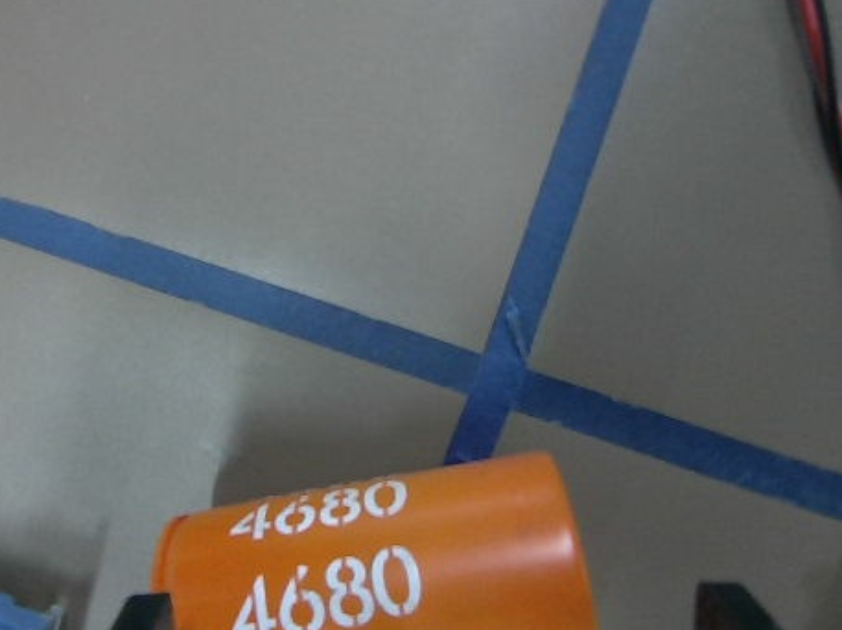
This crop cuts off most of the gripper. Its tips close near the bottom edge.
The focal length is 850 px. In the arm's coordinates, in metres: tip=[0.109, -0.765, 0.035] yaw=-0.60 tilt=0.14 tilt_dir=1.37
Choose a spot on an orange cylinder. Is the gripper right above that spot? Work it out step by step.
Orange cylinder: at (384, 603)
Going straight down, the gripper lands at: (426, 608)
Gap right in the image ≈ -0.007 m
Gap up in the image ≈ 0.004 m
Image right, in the arm's axes = (cos(yaw), sin(yaw)) = (cos(-0.60), sin(-0.60)) = (0.825, -0.565)
Image up, in the arm's axes = (-sin(yaw), cos(yaw)) = (0.565, 0.825)
Move = gap right × image right + gap up × image up = -0.007 × (0.825, -0.565) + 0.004 × (0.565, 0.825) = (-0.004, 0.007) m
New position = tip + move = (0.109, -0.765) + (-0.004, 0.007) = (0.105, -0.758) m
Length of the move = √((-0.004)² + 0.007²) = 0.008 m
Lined up (within 0.02 m)? 0.008 < 0.02, so yes
